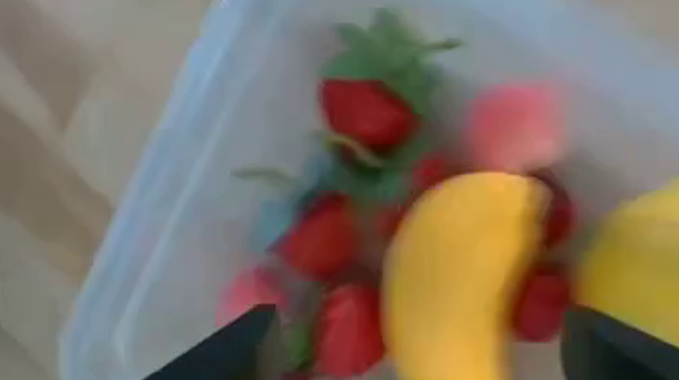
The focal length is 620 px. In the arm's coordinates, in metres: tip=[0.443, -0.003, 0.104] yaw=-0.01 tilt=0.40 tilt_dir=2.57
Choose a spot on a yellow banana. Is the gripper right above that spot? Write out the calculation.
Yellow banana: pixel (453, 304)
Going straight down, the gripper lands at: (505, 256)
Error right in the image ≈ -0.014 m
Error up in the image ≈ -0.014 m
Image right, in the arm's axes = (cos(yaw), sin(yaw)) = (cos(-0.01), sin(-0.01)) = (1.000, -0.010)
Image up, in the arm's axes = (-sin(yaw), cos(yaw)) = (0.010, 1.000)
Move = error right × image right + error up × image up = -0.014 × (1.000, -0.010) + (-0.014) × (0.010, 1.000) = (-0.014, -0.014) m
Goal = tip + move = (0.443, -0.003) + (-0.014, -0.014) = (0.429, -0.017) m
Distance to move = √((-0.014)² + (-0.014)²) = 0.01980 m
Lined up (within 0.02 m)? 0.01980 < 0.02, so yes
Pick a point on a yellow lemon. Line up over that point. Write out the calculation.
Yellow lemon: pixel (668, 266)
Going straight down, the gripper lands at: (505, 256)
Error right in the image ≈ 0.044 m
Error up in the image ≈ -0.002 m
Image right, in the arm's axes = (cos(yaw), sin(yaw)) = (cos(-0.01), sin(-0.01)) = (1.000, -0.010)
Image up, in the arm's axes = (-sin(yaw), cos(yaw)) = (0.010, 1.000)
Move = error right × image right + error up × image up = 0.044 × (1.000, -0.010) + (-0.002) × (0.010, 1.000) = (0.044, -0.002) m
Goal = tip + move = (0.443, -0.003) + (0.044, -0.002) = (0.487, -0.005) m
Distance to move = √(0.044² + (-0.002)²) = 0.044 m
Lined up to begin with (within 0.02 m)? 0.044 ≥ 0.02, so no
